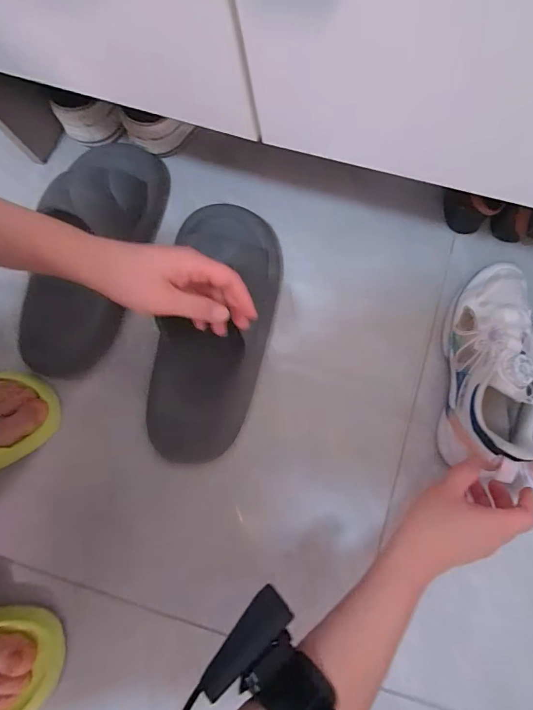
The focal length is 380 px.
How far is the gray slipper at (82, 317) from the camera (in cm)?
46.8
